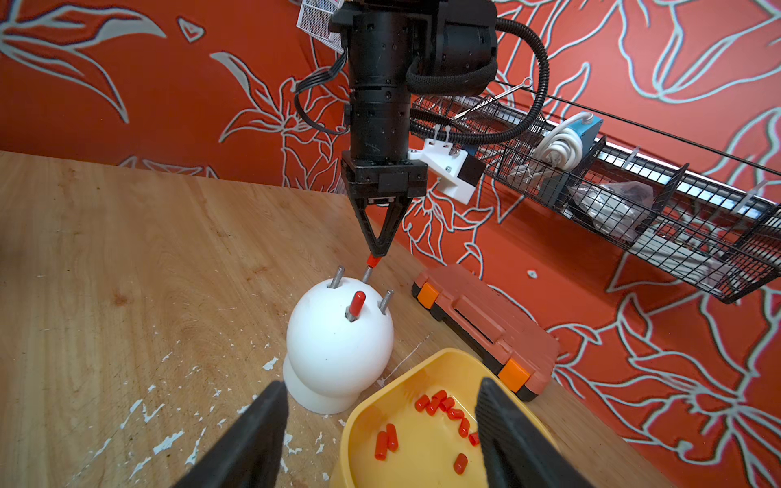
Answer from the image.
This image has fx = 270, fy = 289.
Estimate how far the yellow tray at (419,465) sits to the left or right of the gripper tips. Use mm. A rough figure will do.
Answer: 38 mm to the right, more or less.
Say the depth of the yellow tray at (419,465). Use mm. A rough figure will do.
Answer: Approximately 290 mm.
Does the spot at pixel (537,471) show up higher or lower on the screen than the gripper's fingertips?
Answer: In the shot, the spot at pixel (537,471) appears lower than the gripper's fingertips.
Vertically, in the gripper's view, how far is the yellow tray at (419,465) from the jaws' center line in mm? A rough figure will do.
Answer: 243 mm down relative to the gripper axis.
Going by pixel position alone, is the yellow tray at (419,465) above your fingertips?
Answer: No.
